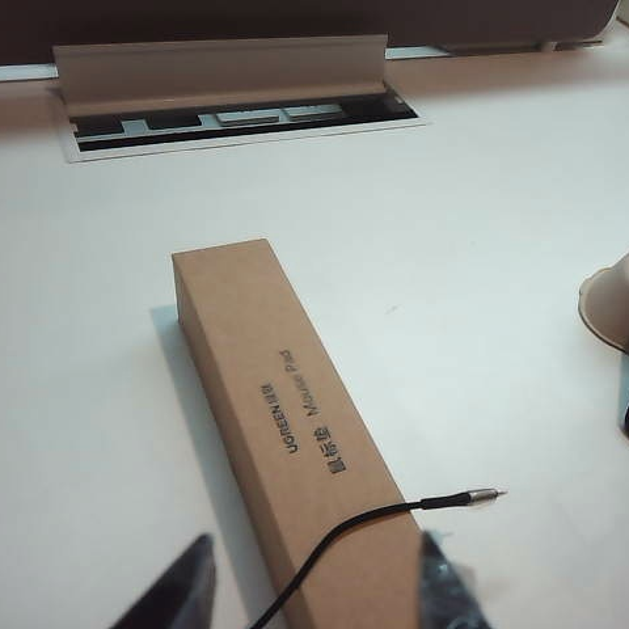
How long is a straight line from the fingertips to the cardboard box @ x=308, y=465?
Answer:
approximately 221 millimeters
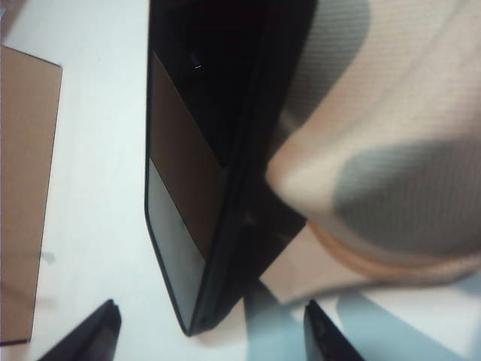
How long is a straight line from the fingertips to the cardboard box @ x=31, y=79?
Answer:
approximately 393 millimeters
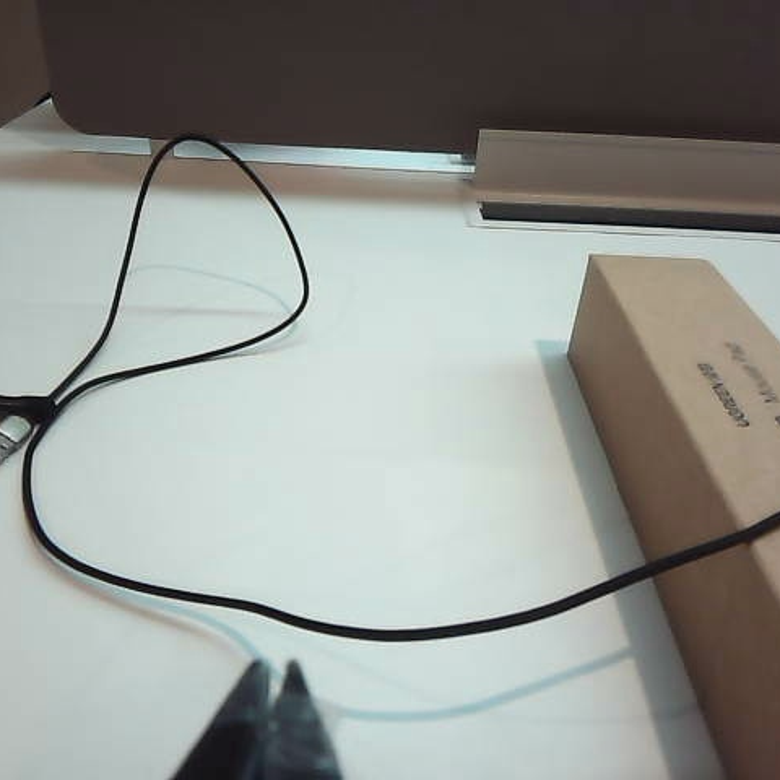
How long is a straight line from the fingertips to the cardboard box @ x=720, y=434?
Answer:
approximately 235 millimeters
